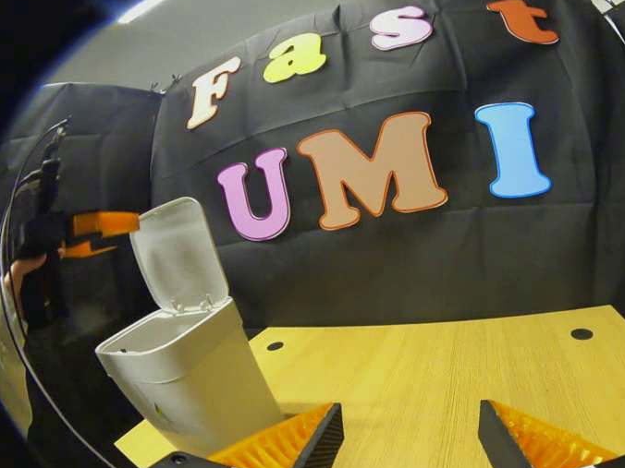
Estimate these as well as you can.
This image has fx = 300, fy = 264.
Estimate the distance that separates the surface at (251, 287) and the wooden table at pixel (459, 422). Use cm. A rough figure will do. Number only.
Answer:
82
Work out how far the surface at (285, 311) is from the bin at pixel (192, 385). Use cm. A rough figure will do. Number only.
Answer:
67
Between the surface at (403, 397) and the surface at (578, 278), what's the distance in cm? A rough figure will do. Number only.
Answer:
56
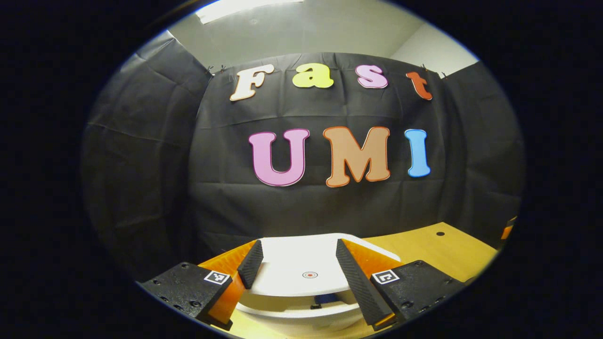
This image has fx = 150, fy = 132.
Estimate the distance that separates the surface at (270, 118) and the surface at (414, 225). Use cm. A rough figure will do. Number only.
Answer:
103
Work out how far the surface at (336, 203) is from the surface at (341, 197). Use cm. A rough figure will do. Number only.
Answer:
4
Between the surface at (357, 193) and the surface at (183, 188), what's the distance in cm? A rough figure will do. Number only.
Answer:
90
